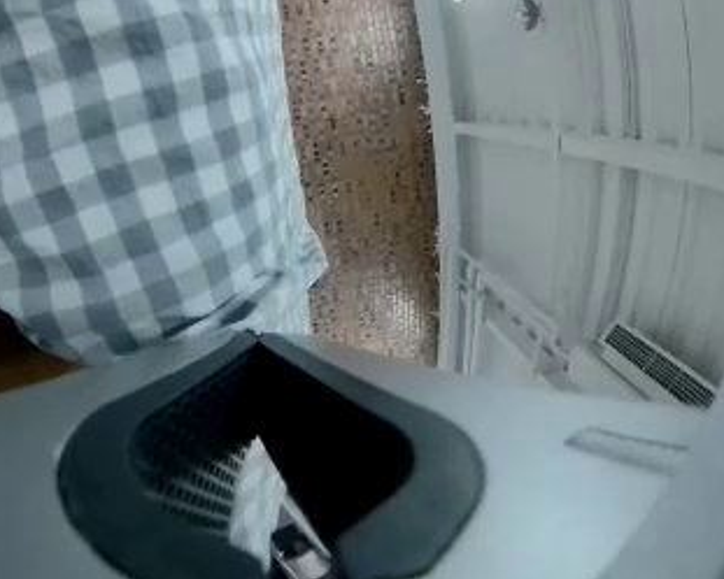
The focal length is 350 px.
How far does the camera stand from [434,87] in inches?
111.39

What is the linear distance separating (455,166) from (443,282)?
50.21 inches

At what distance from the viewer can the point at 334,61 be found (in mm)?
2491

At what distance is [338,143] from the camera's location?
2.90m

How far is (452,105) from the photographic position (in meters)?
2.97

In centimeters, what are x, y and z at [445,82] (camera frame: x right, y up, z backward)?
(83.7, 174.6, -283.4)

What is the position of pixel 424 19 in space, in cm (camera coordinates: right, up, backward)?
(67.7, 218.4, -247.8)

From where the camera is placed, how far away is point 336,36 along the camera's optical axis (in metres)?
2.38

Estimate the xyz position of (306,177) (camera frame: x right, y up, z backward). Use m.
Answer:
(-0.467, 0.968, -2.996)

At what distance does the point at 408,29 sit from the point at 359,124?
93.5cm

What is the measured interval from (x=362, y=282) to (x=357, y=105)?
177.6 centimetres

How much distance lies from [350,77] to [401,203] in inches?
50.26

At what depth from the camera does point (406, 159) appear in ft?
10.29

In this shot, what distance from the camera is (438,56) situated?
2688mm

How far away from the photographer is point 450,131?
121.94 inches

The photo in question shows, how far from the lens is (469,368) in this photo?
15.902 ft
